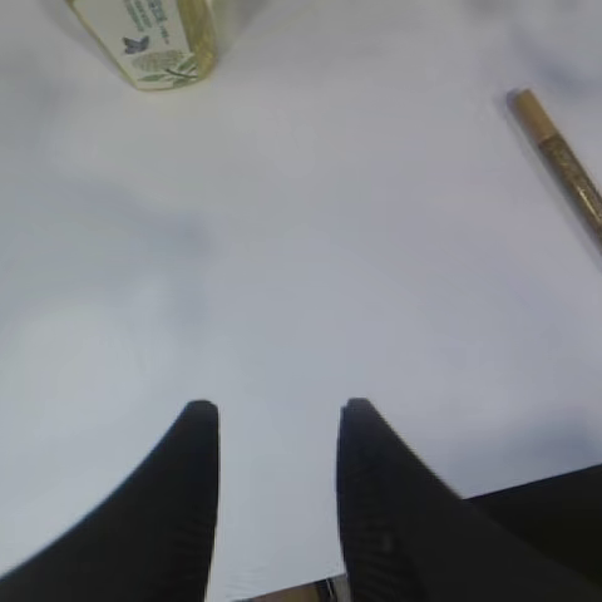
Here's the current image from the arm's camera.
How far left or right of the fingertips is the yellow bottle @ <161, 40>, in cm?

Left: 6 centimeters.

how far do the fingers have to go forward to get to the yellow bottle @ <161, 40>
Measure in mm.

241 millimeters.

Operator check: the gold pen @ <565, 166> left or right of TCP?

Right.

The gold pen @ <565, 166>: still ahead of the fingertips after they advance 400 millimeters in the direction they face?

No.

